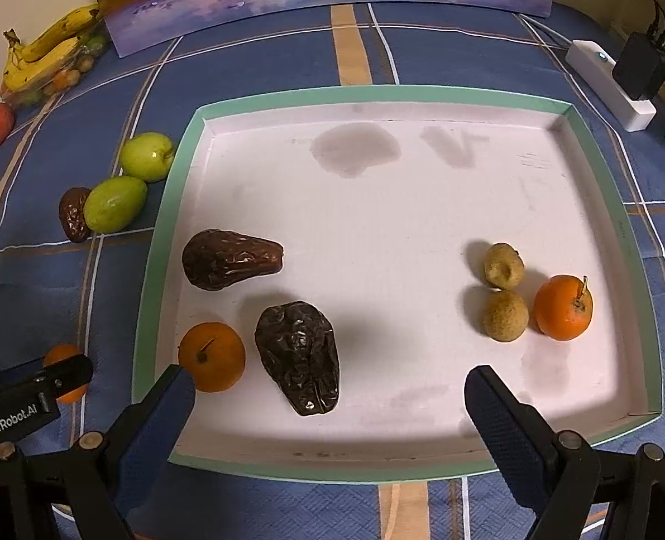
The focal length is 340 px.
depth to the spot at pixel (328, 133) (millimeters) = 228
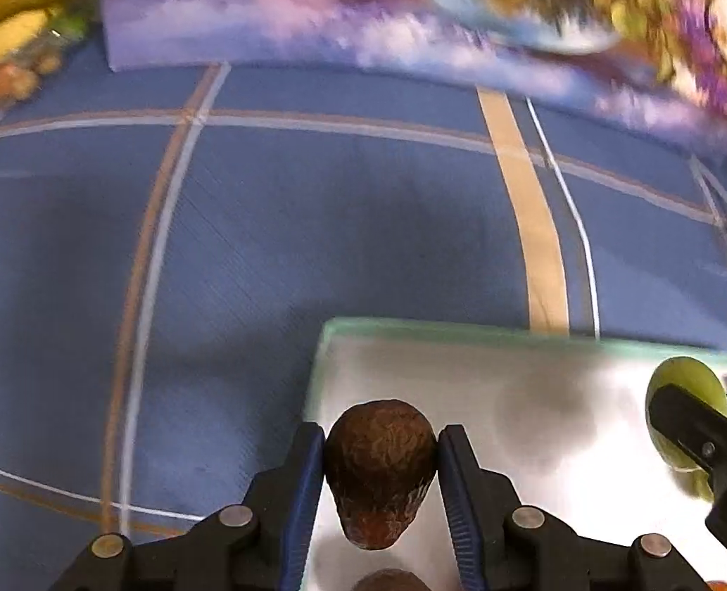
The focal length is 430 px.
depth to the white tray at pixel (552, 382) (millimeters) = 194
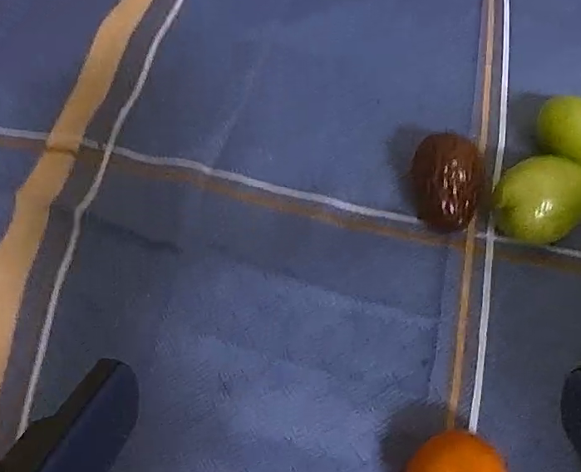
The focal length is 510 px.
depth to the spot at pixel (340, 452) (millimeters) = 191
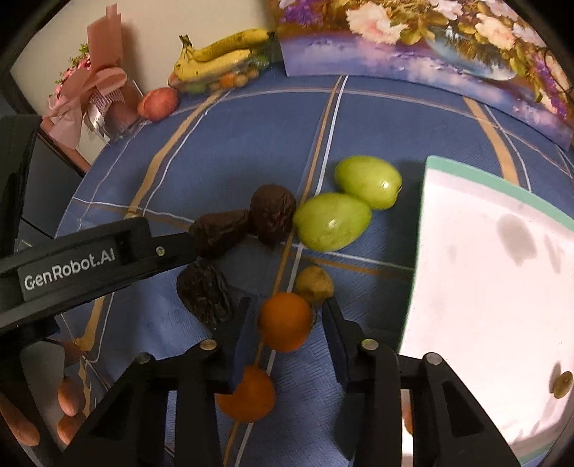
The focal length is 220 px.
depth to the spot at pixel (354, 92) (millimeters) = 224
